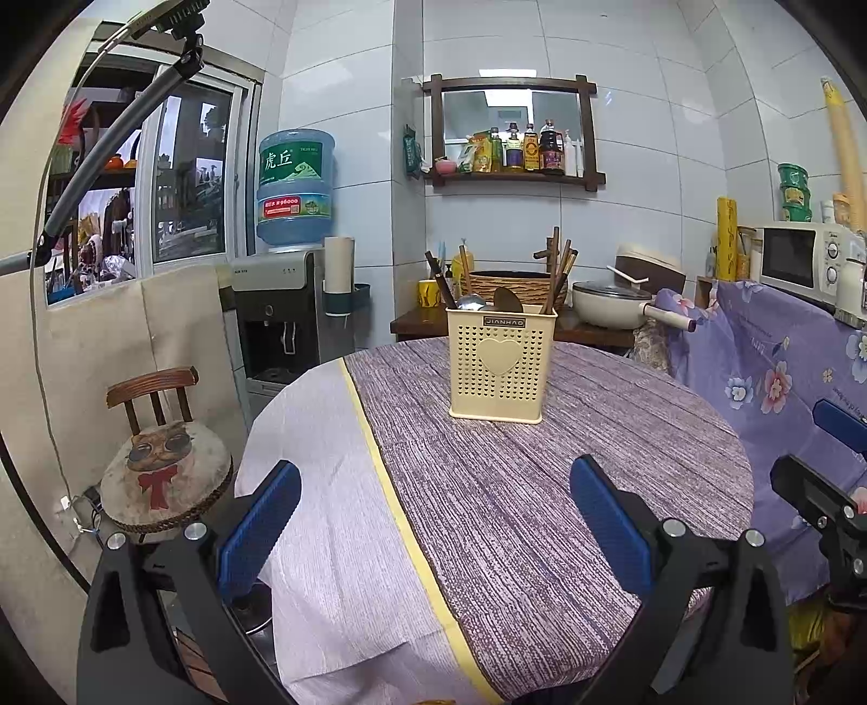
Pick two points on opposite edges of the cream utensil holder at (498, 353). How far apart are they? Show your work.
Physical span: about 13.0 cm
Opposite edges: (450, 360), (548, 365)
Span in the image = sqrt((548 - 450)^2 + (365 - 360)^2) = 98 px
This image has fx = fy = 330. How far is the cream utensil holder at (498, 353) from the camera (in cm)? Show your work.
Distance from the camera = focal length * physical span / span in the image = 330 * 13.0 / 98 = 43.8 cm
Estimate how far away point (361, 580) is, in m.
0.213
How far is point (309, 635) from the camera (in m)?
0.165
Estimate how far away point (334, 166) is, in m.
0.989
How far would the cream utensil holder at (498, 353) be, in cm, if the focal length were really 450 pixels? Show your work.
Distance from the camera = focal length * physical span / span in the image = 450 * 13.0 / 98 = 59.7 cm
